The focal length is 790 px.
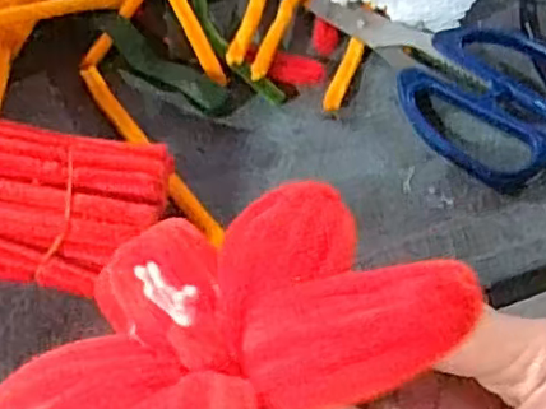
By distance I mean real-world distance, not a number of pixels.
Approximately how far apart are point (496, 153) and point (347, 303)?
17.5 cm

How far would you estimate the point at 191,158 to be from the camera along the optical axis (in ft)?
1.102

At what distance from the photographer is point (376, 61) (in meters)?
0.361

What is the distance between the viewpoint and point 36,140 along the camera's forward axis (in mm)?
283

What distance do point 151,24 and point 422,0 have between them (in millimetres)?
126

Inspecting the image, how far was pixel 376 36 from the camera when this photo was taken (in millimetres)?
369

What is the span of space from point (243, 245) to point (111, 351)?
4.3cm

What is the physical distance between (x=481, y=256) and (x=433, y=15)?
0.122 m

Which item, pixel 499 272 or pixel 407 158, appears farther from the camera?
pixel 407 158

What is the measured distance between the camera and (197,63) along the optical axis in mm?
357

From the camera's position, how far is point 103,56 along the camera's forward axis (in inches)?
14.19

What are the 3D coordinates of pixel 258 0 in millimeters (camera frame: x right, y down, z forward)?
(-7, -100, 382)

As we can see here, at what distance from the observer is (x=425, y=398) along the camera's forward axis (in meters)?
0.253

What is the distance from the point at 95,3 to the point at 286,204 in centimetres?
18.9

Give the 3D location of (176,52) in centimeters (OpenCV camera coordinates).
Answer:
(-4.3, -6.9, 36.0)

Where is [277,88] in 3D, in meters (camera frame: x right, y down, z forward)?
(0.002, -0.052, 0.353)

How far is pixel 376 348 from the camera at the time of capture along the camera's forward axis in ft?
0.581

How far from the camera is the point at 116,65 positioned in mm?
359

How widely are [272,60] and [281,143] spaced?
0.042 metres
